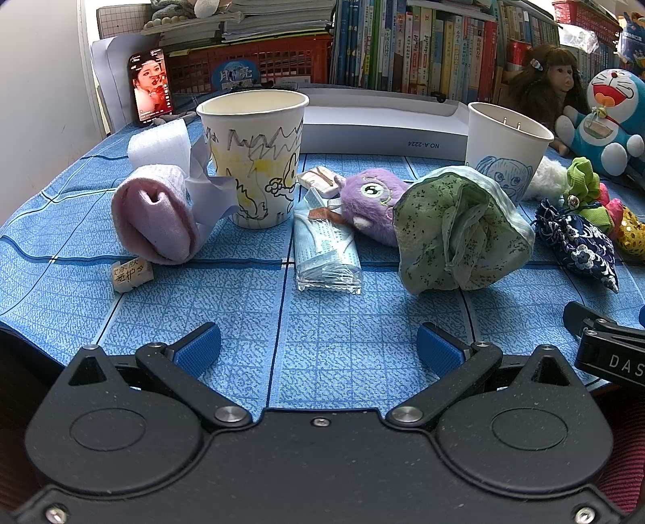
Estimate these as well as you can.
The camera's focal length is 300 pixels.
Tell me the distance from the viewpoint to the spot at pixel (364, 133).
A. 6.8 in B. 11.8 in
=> B. 11.8 in
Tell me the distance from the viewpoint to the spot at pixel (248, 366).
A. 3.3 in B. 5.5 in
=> B. 5.5 in
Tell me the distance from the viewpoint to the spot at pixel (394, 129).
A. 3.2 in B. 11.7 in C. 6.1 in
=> B. 11.7 in
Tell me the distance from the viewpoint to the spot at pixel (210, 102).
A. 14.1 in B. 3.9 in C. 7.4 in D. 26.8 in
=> C. 7.4 in
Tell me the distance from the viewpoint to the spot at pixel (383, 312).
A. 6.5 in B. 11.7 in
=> A. 6.5 in
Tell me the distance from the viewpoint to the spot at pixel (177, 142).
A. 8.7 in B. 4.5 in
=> A. 8.7 in
